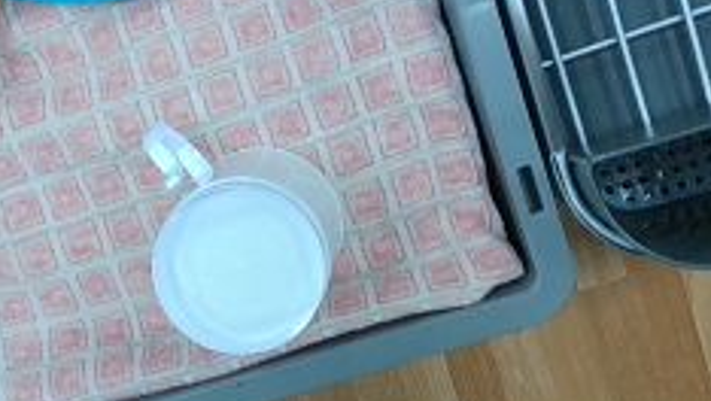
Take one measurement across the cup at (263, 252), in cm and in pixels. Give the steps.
Actual span ≈ 6.4 cm
Opposite edges: (162, 232), (328, 266)
Span in pixels = √((328 - 162)² + (266 - 232)²) = 169 px
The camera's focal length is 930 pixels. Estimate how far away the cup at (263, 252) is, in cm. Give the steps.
Depth = focal length · actual span / span in pixels = 930 · 6.4 / 169 = 35.2 cm
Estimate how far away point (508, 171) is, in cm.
38.2
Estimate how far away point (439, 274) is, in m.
0.405
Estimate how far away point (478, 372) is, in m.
0.525
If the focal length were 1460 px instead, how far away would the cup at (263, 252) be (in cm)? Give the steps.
Depth = focal length · actual span / span in pixels = 1460 · 6.4 / 169 = 55.3 cm
